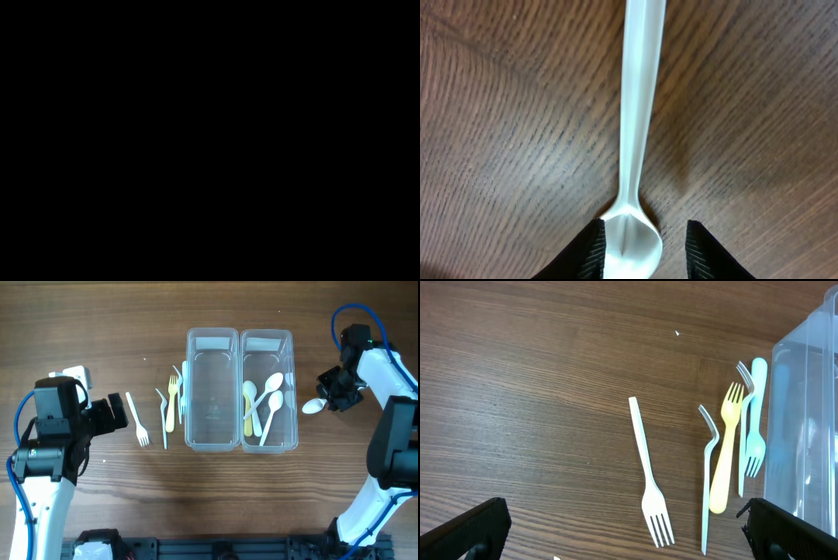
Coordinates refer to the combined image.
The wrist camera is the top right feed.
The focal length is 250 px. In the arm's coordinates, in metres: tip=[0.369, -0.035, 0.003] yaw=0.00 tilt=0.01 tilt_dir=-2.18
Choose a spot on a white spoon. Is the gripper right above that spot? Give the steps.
White spoon: at (636, 116)
Going straight down, the gripper lands at: (645, 206)
Error right in the picture ≈ -0.003 m
Error up in the picture ≈ 0.041 m
Picture right, in the arm's axes = (cos(yaw), sin(yaw)) = (cos(0.00), sin(0.00)) = (1.000, 0.000)
Picture up, in the arm's axes = (-sin(yaw), cos(yaw)) = (0.000, 1.000)
Move = error right × picture right + error up × picture up = -0.003 × (1.000, 0.000) + 0.041 × (0.000, 1.000) = (-0.003, 0.041) m
Target = tip + move = (0.369, -0.035) + (-0.003, 0.041) = (0.366, 0.006) m
Length of the move = √((-0.003)² + 0.041²) = 0.041 m
Lined up (within 0.02 m)? 0.041 ≥ 0.02, so no
